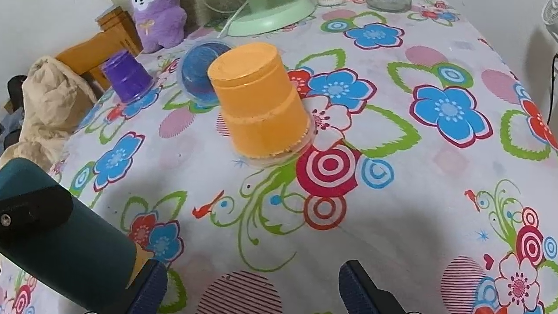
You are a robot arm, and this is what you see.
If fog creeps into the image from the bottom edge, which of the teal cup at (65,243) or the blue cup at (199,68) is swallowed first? the teal cup
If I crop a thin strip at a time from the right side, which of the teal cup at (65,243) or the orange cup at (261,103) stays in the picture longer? the teal cup
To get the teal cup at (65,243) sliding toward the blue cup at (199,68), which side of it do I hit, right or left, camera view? left
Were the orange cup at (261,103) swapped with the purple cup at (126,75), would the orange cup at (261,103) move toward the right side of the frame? no
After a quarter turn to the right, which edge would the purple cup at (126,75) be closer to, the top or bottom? top
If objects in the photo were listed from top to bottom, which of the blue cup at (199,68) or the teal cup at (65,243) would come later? the teal cup
